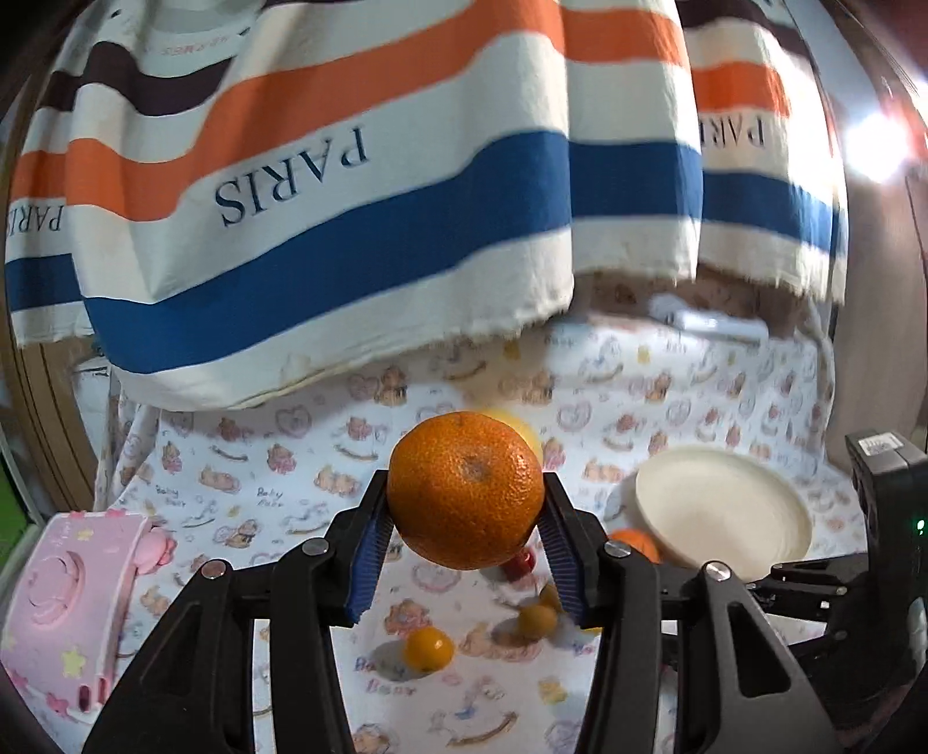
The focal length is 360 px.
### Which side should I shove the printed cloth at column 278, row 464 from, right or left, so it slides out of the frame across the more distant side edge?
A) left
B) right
A

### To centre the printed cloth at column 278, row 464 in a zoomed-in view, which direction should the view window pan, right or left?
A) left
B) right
A

